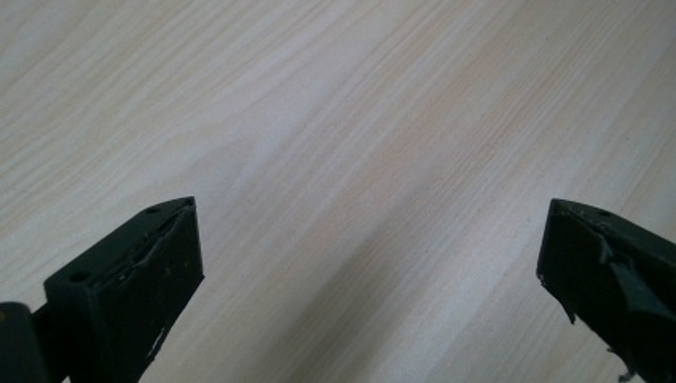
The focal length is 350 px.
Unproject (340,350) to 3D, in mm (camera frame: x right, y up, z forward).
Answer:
(2, -68, 147)

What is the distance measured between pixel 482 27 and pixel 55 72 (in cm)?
23.2

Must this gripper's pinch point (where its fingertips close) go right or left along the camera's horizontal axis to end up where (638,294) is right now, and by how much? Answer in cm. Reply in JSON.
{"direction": "right", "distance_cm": 4.4}

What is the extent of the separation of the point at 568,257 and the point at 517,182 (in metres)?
0.10

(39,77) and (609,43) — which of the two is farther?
(609,43)

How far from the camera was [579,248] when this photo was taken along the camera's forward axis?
0.07 meters

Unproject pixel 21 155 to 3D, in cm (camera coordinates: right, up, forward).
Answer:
(-14.7, 1.6, 16.0)

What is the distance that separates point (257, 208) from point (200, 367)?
0.07 m

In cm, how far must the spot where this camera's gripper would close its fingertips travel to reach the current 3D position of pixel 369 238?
5.1

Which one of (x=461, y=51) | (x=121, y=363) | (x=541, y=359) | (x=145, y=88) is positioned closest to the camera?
(x=121, y=363)

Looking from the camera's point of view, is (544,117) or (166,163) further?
(544,117)

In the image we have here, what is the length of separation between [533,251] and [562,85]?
9.9 cm

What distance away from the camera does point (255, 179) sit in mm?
165

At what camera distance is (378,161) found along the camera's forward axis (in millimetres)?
172

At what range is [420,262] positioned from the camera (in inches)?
6.30

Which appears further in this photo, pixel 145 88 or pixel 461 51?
pixel 461 51

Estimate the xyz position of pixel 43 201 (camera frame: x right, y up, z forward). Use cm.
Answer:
(-13.2, -0.5, 15.5)

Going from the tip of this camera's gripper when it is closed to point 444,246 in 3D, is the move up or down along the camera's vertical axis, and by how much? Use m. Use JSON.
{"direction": "down", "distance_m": 0.020}

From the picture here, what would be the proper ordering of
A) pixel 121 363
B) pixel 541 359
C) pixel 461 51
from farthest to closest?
pixel 461 51 → pixel 541 359 → pixel 121 363

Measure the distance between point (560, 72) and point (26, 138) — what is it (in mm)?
280

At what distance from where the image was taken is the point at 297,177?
167mm

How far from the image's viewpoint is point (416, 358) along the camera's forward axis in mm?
148

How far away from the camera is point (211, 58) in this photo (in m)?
0.18

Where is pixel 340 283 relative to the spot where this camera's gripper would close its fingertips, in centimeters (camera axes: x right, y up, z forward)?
(-0.9, -3.5, 4.2)

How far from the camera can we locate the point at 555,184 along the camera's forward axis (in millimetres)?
176

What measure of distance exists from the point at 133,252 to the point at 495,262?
0.15 metres

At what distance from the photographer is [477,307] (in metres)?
0.16
